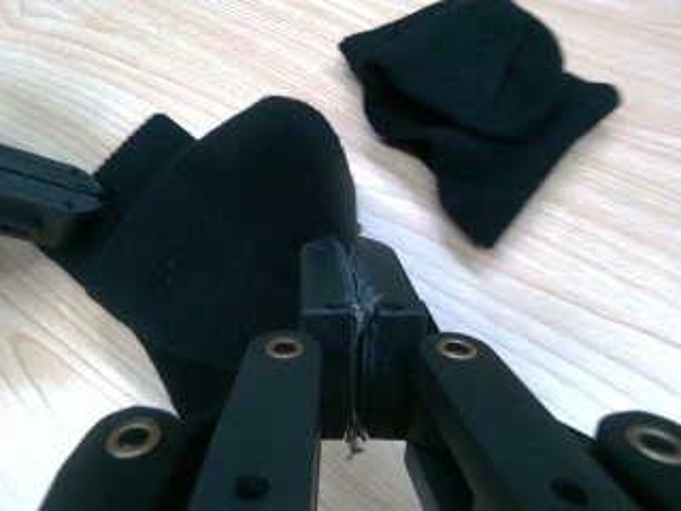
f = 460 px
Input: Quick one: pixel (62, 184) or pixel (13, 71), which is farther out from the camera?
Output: That would be pixel (13, 71).
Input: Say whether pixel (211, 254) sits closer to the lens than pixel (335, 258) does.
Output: no
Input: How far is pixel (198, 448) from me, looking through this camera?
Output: The depth is 0.060 metres.
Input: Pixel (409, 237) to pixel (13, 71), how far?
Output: Roughly 0.221 metres.
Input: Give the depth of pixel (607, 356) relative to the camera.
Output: Depth: 0.149 metres.
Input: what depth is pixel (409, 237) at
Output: Depth: 0.171 metres.
